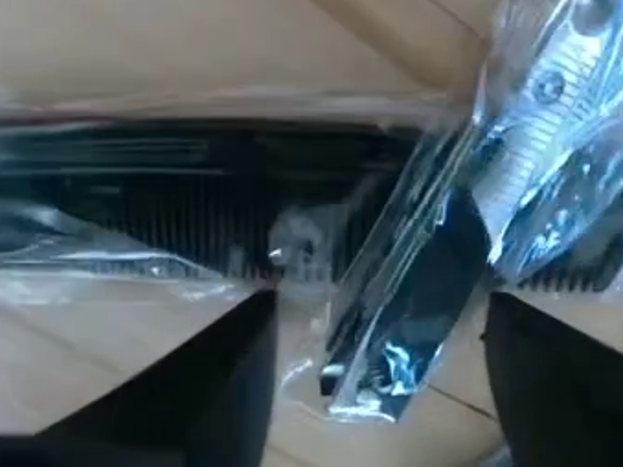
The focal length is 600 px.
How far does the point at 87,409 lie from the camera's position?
0.215 feet

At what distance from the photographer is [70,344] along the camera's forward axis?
0.375 ft

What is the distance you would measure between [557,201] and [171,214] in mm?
63

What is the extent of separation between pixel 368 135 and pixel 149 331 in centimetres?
5.5

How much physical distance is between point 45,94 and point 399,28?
0.057m

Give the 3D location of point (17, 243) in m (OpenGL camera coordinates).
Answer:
(-0.051, -0.002, -0.104)

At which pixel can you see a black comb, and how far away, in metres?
(160,203), 0.100 metres

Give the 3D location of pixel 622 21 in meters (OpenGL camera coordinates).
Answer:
(0.045, 0.031, -0.084)

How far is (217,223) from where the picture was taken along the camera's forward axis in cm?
10.0

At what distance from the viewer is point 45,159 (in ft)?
0.319

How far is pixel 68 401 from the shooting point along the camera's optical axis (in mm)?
120

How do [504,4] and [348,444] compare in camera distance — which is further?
[348,444]

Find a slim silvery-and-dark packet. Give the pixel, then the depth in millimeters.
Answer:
[475, 195], 90 millimeters

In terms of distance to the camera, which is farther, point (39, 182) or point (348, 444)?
point (348, 444)

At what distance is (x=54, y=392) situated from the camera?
0.391 feet

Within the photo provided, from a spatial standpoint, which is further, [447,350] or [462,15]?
[447,350]

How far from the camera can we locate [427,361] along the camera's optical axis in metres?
0.099

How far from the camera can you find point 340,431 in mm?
123
